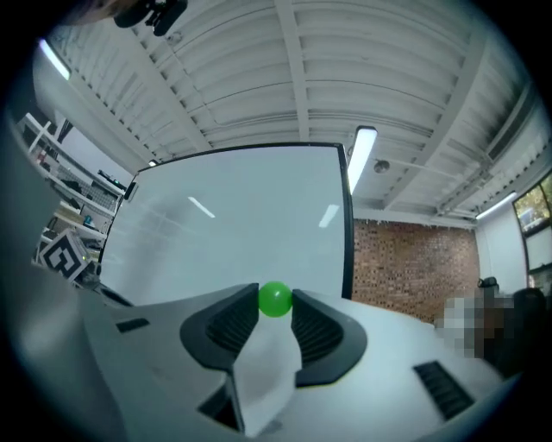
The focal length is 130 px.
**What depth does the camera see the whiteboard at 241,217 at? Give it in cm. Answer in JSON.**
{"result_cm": 31.7}

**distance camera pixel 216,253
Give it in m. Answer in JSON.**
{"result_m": 0.292}

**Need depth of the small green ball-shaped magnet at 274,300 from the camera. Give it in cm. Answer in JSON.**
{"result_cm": 9.8}

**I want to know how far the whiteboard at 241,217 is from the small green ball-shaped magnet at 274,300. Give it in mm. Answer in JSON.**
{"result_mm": 245}

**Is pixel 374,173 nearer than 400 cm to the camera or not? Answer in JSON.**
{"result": true}

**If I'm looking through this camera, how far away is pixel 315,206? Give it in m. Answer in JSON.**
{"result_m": 0.292}

